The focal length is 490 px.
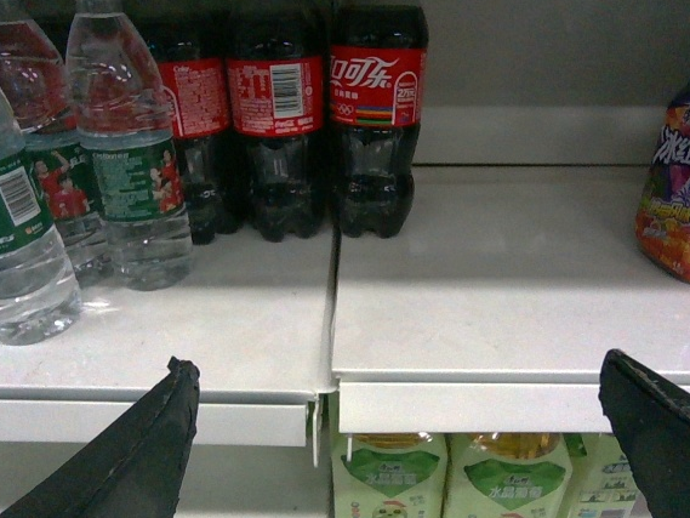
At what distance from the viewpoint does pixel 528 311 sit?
13.56 inches

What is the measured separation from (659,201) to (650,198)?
1.2 cm

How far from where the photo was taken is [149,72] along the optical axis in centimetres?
32.7

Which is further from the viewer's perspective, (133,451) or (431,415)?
(431,415)

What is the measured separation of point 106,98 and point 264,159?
0.129 m

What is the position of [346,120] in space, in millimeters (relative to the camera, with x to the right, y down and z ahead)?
(1, -110, 388)

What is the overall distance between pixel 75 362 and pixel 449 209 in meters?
0.351

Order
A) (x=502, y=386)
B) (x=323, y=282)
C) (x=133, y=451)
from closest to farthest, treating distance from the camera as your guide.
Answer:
(x=133, y=451) → (x=502, y=386) → (x=323, y=282)

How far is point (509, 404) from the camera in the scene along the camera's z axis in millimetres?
288

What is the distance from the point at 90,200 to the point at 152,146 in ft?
0.233

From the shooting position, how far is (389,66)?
36.2 centimetres

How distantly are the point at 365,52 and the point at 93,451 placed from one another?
13.44 inches

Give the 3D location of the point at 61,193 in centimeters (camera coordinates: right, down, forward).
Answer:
(-20.3, -4.7, 34.8)

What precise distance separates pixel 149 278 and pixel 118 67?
0.152m

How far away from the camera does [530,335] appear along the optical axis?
12.62 inches

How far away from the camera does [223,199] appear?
43.8cm

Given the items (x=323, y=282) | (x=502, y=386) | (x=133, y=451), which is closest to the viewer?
(x=133, y=451)

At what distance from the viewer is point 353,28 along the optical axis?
357 millimetres

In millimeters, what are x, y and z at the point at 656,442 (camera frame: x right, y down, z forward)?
(54, 32, 83)

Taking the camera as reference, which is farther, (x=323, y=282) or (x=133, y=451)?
(x=323, y=282)

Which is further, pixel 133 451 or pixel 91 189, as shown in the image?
pixel 91 189

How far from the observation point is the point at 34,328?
1.057ft

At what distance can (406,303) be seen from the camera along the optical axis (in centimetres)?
35.4
